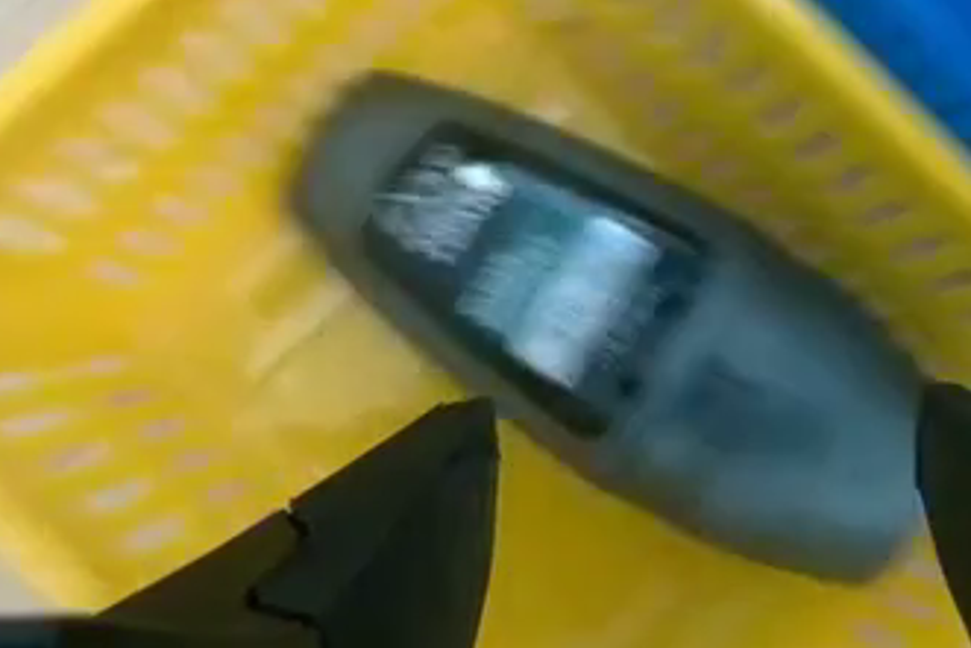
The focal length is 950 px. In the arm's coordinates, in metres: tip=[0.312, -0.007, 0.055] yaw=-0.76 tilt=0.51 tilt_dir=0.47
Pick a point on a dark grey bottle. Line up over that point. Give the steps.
Dark grey bottle: pixel (608, 347)
Going straight down, the gripper lands at: (662, 412)
Offset right in the picture ≈ -0.007 m
Offset up in the picture ≈ 0.009 m
Picture right, in the arm's axes = (cos(yaw), sin(yaw)) = (cos(-0.76), sin(-0.76)) = (0.725, -0.689)
Picture up, in the arm's axes = (-sin(yaw), cos(yaw)) = (0.689, 0.725)
Move = offset right × picture right + offset up × picture up = -0.007 × (0.725, -0.689) + 0.009 × (0.689, 0.725) = (0.001, 0.011) m
Target = tip + move = (0.312, -0.007) + (0.001, 0.011) = (0.313, 0.004) m
Length of the move = √(0.001² + 0.011²) = 0.011 m
Lined up already (within 0.02 m)? 0.011 < 0.02, so yes
